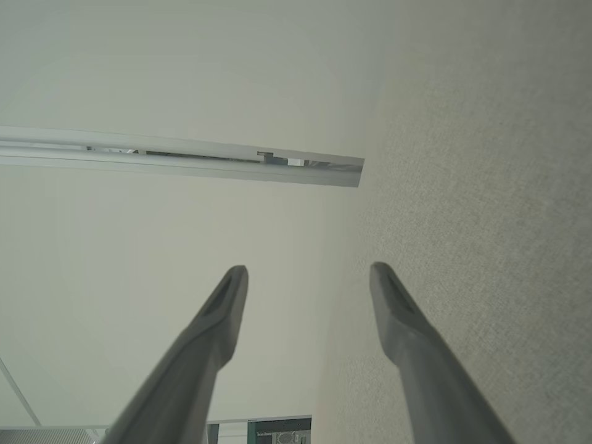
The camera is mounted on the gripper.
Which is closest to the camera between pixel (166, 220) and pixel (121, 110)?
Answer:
Pixel (121, 110)
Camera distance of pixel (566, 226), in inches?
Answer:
Approx. 4.7 in
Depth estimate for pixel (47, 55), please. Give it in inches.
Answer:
Approx. 22.4 in
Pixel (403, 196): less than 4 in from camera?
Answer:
No
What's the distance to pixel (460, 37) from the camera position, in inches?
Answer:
Approx. 7.8 in
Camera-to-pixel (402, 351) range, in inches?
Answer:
Approx. 2.9 in
